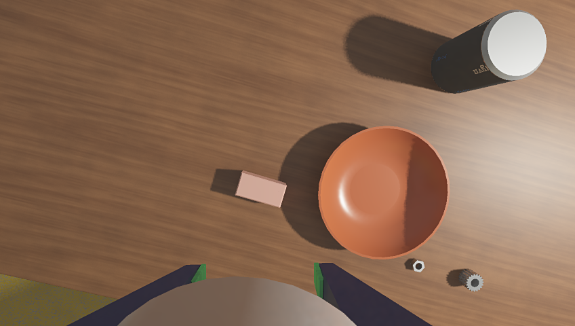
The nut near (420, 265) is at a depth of 454 millimeters.
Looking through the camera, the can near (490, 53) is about 327 millimeters away.
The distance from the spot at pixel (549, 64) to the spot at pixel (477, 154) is 166 millimeters.
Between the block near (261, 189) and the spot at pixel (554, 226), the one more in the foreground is the block near (261, 189).
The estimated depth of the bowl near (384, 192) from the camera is 442 millimeters.
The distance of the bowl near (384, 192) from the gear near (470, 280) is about 178 millimeters.
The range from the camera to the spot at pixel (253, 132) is 426 millimeters.
